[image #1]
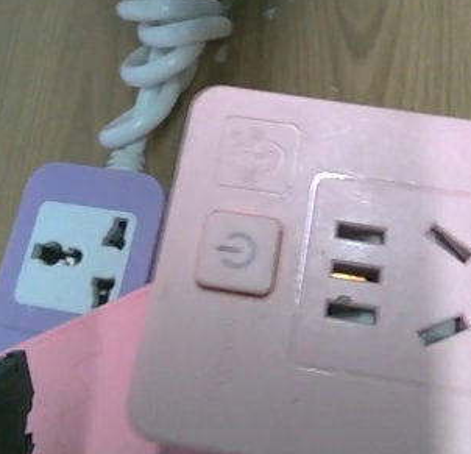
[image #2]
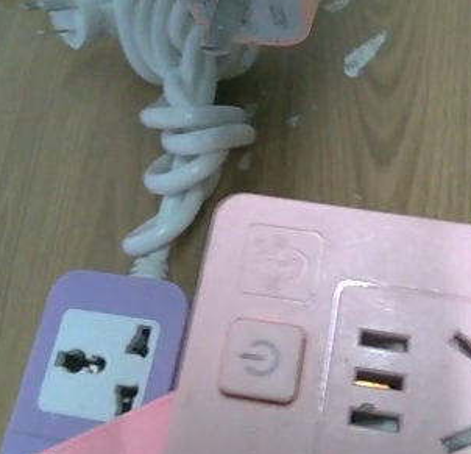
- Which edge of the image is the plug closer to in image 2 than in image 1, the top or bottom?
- bottom
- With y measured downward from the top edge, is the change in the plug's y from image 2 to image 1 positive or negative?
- negative
